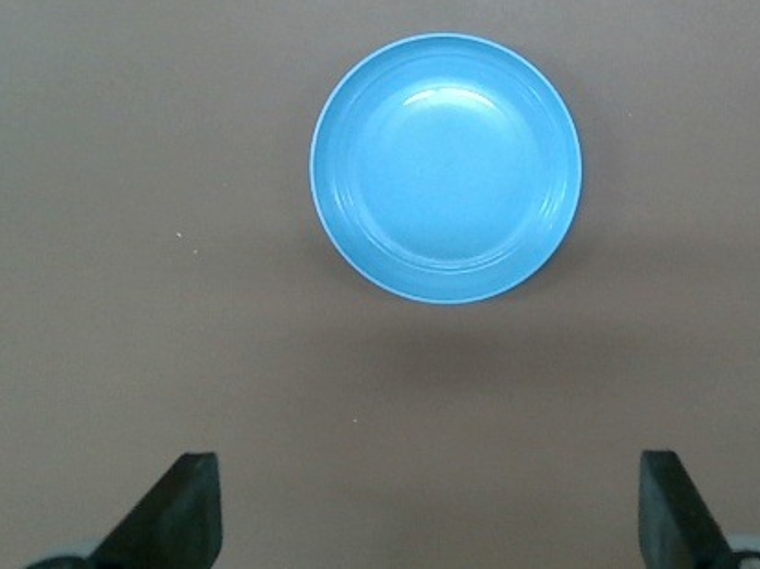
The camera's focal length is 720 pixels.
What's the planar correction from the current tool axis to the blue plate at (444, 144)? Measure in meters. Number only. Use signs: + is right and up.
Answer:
-0.015, 0.069
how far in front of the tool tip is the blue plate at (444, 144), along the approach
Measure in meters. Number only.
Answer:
0.380
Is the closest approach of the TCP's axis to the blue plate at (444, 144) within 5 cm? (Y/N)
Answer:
N
